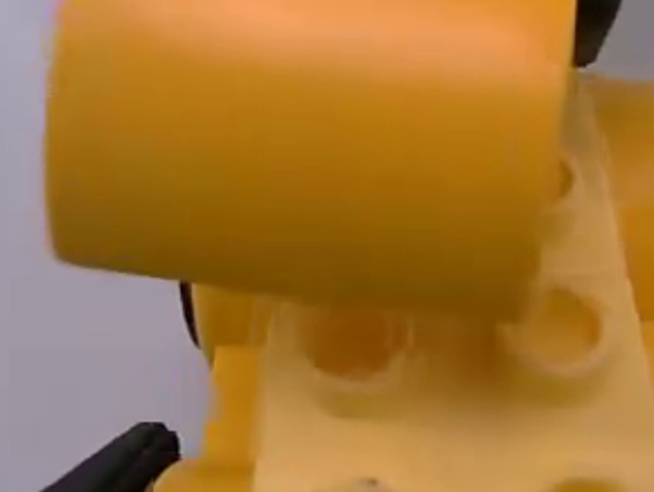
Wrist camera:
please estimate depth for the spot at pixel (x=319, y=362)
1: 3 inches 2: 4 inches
1

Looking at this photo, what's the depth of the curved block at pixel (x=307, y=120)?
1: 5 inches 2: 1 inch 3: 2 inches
3

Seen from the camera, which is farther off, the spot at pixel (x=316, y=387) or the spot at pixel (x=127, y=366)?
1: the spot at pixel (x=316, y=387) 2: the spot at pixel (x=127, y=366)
2

